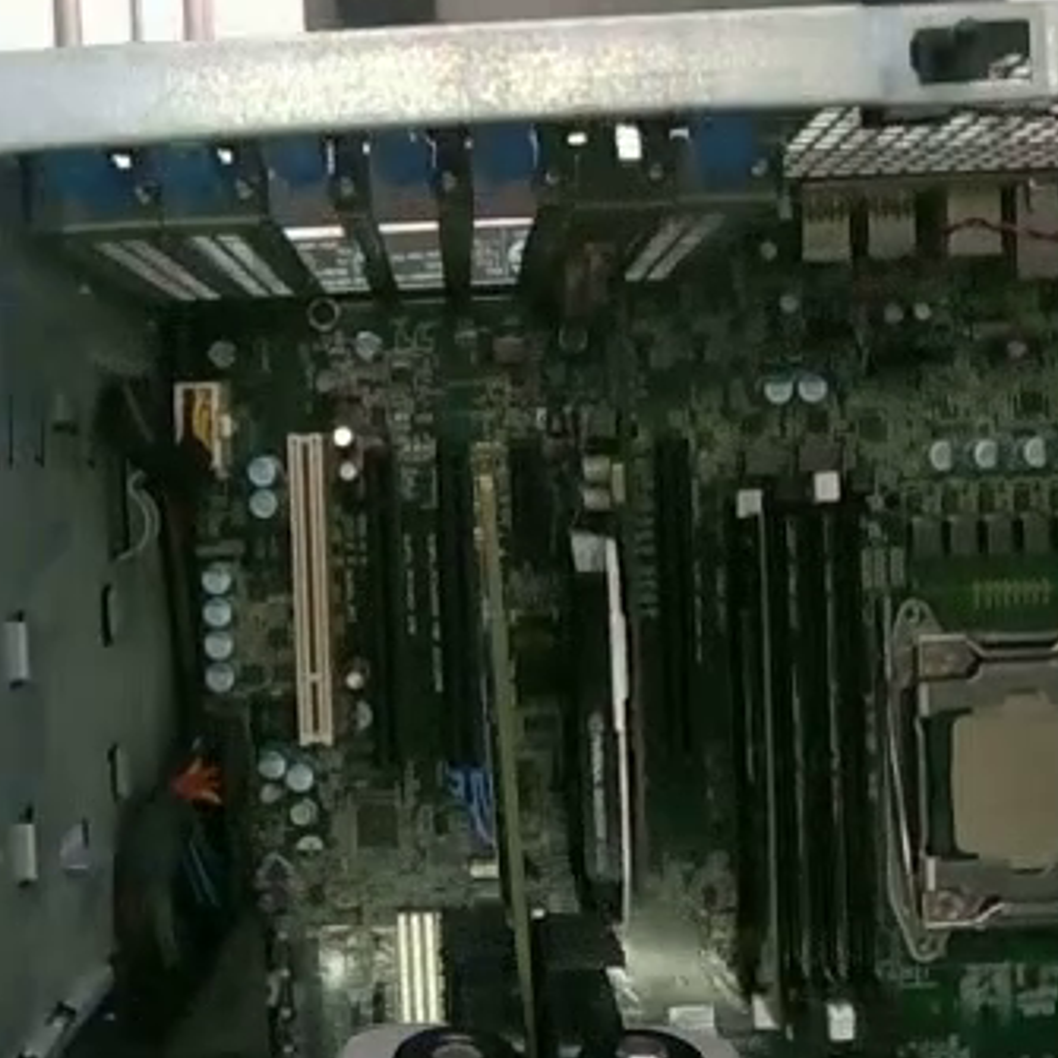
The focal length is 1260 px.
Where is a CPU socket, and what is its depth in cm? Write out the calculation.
Position in the image: (1021, 762)
Endpoints: (1022, 635), (1031, 926)
Span in the image = √((1031 - 1022)² + (926 - 635)²) = 291 px
Physical span ≈ 8.2 cm
Distance from the camera = focal length × physical span / span in the image = 1260 × 8.2 / 291 = 35.5 cm
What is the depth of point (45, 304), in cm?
26.0
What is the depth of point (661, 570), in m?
0.354
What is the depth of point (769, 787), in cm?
35.3
